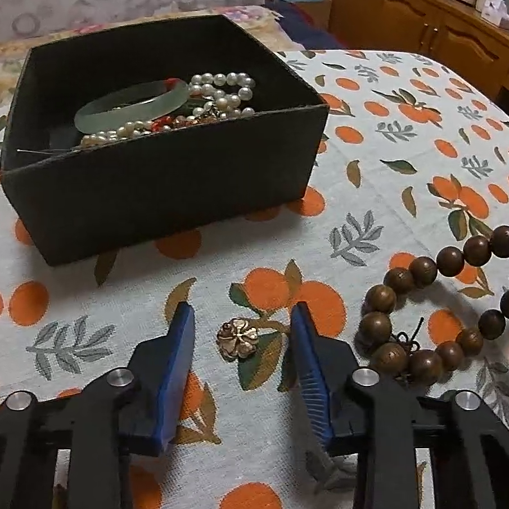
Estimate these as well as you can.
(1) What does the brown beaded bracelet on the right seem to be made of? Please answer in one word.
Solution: Wood
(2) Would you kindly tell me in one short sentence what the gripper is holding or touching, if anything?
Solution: The gripper does not appear to be holding anything, as its jaws are open.
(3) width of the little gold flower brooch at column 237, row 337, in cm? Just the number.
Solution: 1.5
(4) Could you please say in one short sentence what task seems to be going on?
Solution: The robot or hand-held gripper seems to be tidying jewelry, probably by picking pieces up and putting them in the box.
